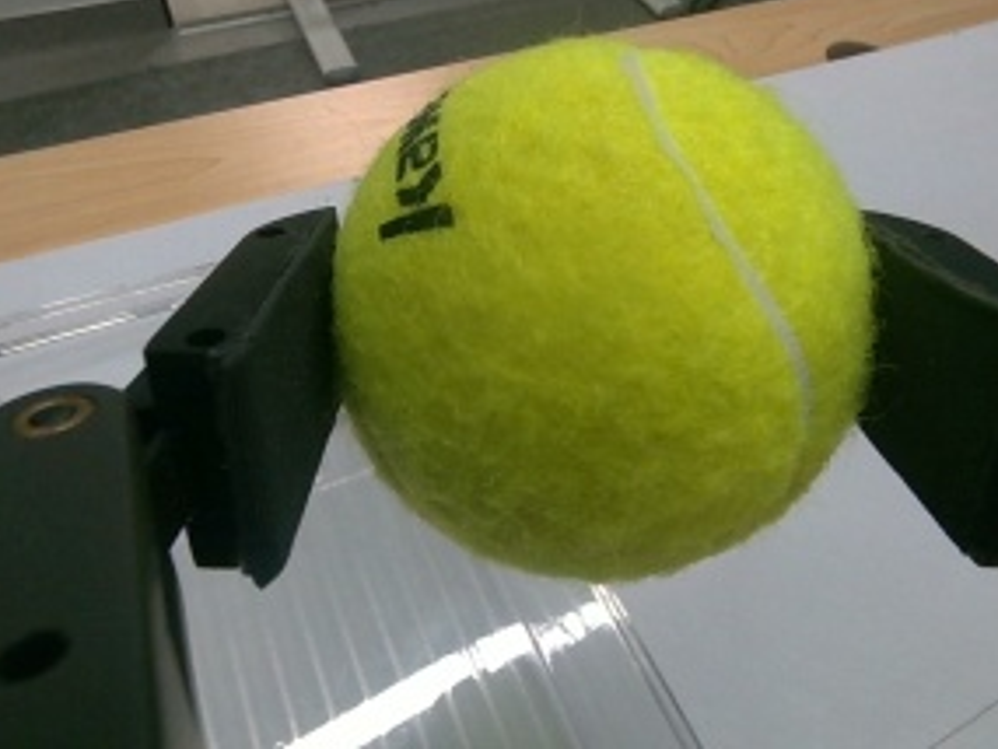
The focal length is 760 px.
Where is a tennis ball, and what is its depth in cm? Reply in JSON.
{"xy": [600, 285], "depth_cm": 7.7}
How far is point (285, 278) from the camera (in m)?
0.09
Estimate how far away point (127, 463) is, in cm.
6.7
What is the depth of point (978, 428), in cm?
8.3
